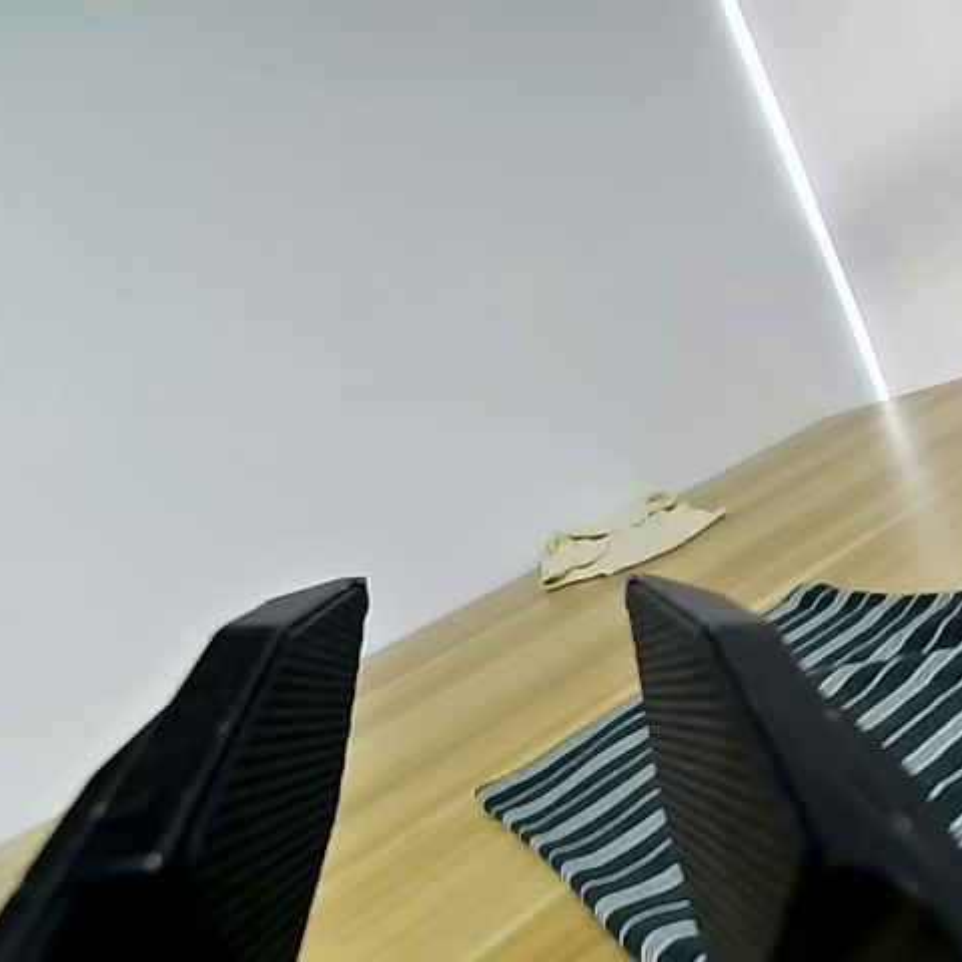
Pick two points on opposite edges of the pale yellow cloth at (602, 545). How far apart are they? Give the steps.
True size ≈ 20.5 cm
Opposite edges: (542, 572), (693, 507)
Size in pixels = √((693 - 542)² + (572 - 507)²) = 164 px
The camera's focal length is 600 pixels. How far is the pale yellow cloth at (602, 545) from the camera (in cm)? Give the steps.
Distance = focal length × true size / size in pixels = 600 × 20.5 / 164 = 75.0 cm
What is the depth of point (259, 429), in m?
0.682
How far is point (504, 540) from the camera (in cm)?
78.7
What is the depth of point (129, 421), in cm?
65.1
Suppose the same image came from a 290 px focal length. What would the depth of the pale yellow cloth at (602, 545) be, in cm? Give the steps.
Distance = focal length × true size / size in pixels = 290 × 20.5 / 164 = 36.2 cm
